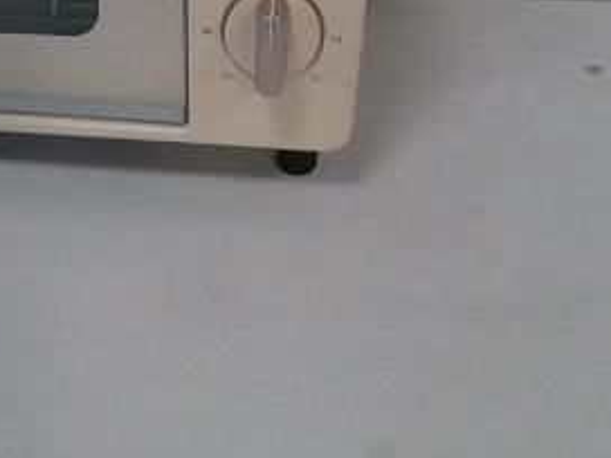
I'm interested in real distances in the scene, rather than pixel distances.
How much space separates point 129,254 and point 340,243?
8.2 cm

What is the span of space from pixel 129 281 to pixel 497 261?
14.0 cm

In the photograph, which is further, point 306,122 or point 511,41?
point 511,41

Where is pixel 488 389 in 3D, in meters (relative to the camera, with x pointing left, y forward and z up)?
(-0.057, 0.305, -0.050)

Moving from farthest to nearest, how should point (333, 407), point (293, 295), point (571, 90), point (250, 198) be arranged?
point (571, 90) → point (250, 198) → point (293, 295) → point (333, 407)

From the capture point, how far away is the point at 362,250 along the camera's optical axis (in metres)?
0.354

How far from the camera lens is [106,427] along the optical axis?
0.278 meters

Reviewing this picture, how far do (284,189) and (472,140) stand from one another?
98 millimetres

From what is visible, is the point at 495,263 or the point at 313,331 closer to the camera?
the point at 313,331

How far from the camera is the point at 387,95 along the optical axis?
1.469 feet

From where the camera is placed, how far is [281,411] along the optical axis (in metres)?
0.290

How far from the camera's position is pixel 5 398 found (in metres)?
0.282

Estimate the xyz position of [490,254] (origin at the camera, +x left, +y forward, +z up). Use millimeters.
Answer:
(-70, 359, -9)

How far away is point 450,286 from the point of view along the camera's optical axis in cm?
34.3

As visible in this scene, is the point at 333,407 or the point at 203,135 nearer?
the point at 333,407

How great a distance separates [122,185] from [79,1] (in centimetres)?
8.7

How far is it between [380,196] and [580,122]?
0.399ft

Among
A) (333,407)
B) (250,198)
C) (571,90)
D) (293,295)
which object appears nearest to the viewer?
(333,407)

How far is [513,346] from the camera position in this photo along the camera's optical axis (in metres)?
0.322

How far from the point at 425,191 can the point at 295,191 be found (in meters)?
0.055

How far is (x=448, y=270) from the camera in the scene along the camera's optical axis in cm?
35.0

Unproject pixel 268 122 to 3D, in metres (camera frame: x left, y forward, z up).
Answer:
(0.014, 0.343, 0.041)

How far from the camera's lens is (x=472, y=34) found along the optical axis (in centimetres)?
50.7
